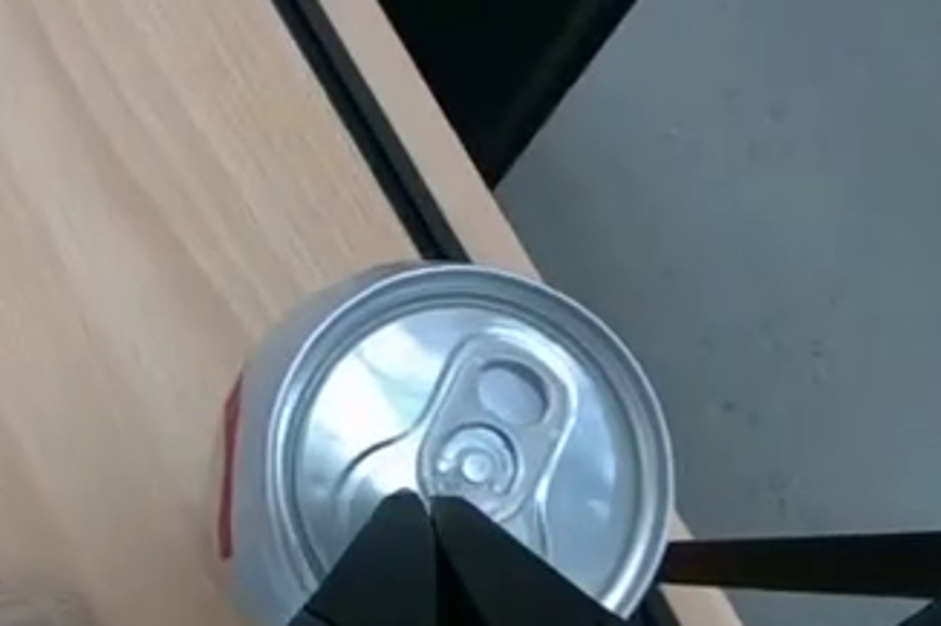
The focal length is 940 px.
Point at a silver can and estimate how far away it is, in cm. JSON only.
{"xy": [437, 382], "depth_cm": 12.3}
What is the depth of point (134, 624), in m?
0.21
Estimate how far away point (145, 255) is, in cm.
24.0
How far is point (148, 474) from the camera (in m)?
0.22
